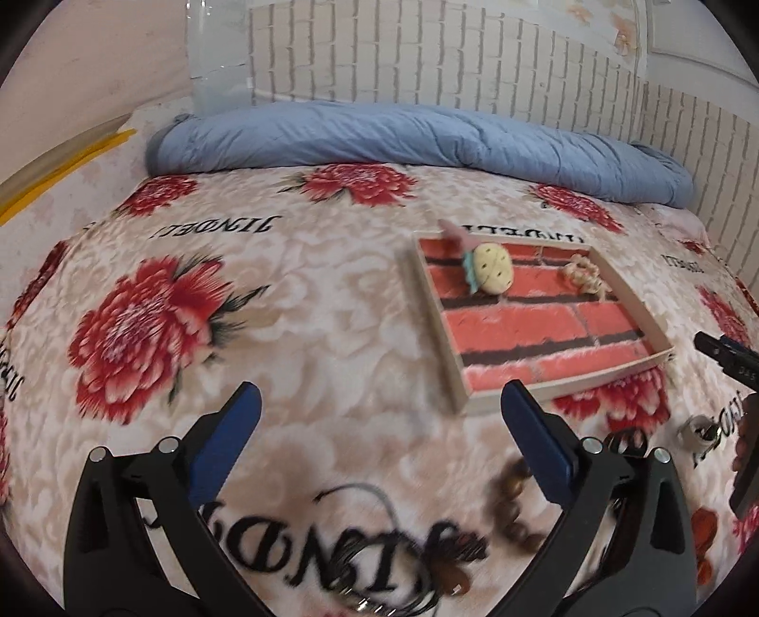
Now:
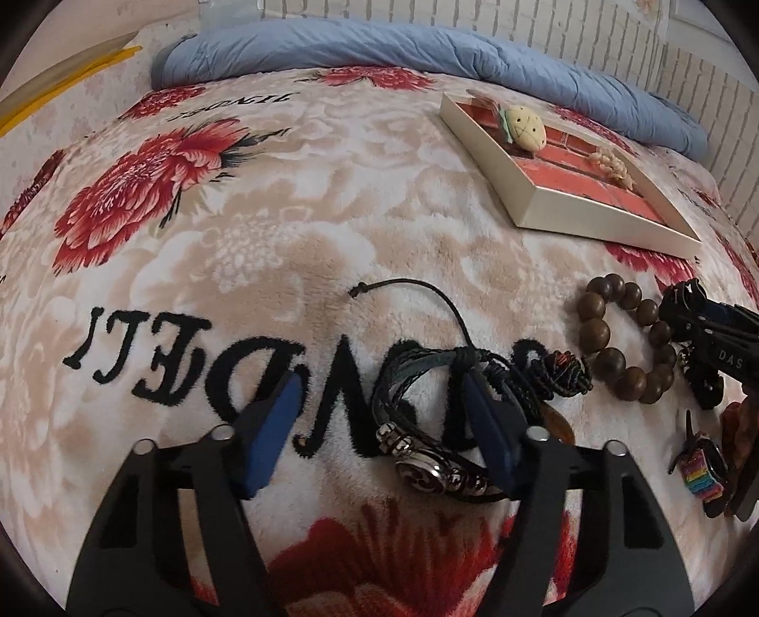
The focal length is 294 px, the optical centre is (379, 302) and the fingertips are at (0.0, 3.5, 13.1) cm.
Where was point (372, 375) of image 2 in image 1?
[330, 550]
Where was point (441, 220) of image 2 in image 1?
[389, 422]
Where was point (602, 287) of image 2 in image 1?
[525, 469]
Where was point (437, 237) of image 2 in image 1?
[383, 441]
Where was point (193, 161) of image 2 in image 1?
[185, 324]
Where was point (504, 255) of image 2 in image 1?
[438, 452]
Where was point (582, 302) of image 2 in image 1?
[505, 479]
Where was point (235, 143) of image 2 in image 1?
[220, 307]
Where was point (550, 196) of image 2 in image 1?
[486, 396]
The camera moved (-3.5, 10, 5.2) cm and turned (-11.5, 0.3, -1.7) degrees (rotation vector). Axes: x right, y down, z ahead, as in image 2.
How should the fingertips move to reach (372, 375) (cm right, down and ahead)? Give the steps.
Match in image 1: (330, 550)
Lens distortion: too large to triangulate
Depth by eye ≈ 12.0 cm
Right of the camera = (x - centre x) × depth / focal length = (372 - 379) × 12.0 / 294 = -0.3 cm
Down from the camera = (y - centre y) × depth / focal length = (375 - 302) × 12.0 / 294 = 3.0 cm
Offset = (right, down, depth) - fingertips = (-0.3, 3.0, 12.0) - (0.0, 3.5, 13.1) = (-0.3, -0.5, -1.1) cm
Would the fingertips close on that exact spot? yes
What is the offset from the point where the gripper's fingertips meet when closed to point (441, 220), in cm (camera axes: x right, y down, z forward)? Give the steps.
Match in image 1: (389, 422)
Lens distortion: small
Without the rotation = (389, 422) rotated by (11.5, -0.3, 1.7) degrees = (384, 358)
Shift in y = 358 - 220 = 138 px
Pixels from centre = 358 - 302 = 56 px
Depth = (focal length × move down - pixels from centre × move ahead) / shift = (294 × 10 - 56 × 5.2) / 138 = (2940 - 291.2) / 138 = 2648.8 / 138 = 19.2 cm
Right of the camera ≈ 4.3 cm
Down from the camera ≈ -5.5 cm
Offset = (right, down, depth) - fingertips = (4.3, -5.5, 19.2) - (0.0, 3.5, 13.1) = (4.3, -9.0, 6.1) cm
Would the fingertips close on that exact spot? no
